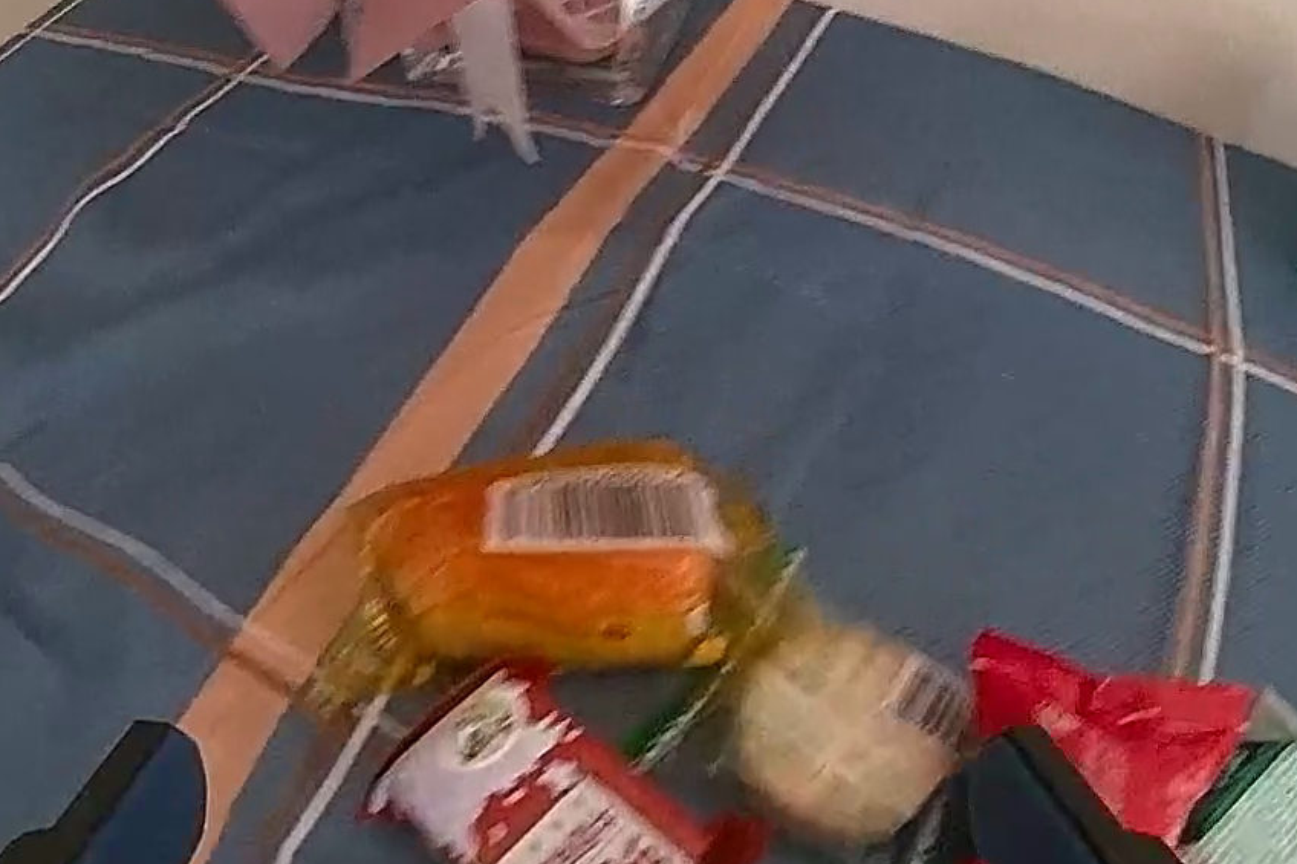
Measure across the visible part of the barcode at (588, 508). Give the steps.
Actual size ≈ 5.1 cm
Edges: (487, 508), (718, 510)
Apparent size = √((718 - 487)² + (510 - 508)²) = 231 px
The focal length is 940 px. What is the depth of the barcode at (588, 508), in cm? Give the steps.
Distance = focal length × actual size / apparent size = 940 × 5.1 / 231 = 20.8 cm
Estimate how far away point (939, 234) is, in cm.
31.1
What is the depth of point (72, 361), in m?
0.29
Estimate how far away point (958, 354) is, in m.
0.28
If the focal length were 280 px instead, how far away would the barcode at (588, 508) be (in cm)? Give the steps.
Distance = focal length × actual size / apparent size = 280 × 5.1 / 231 = 6.2 cm
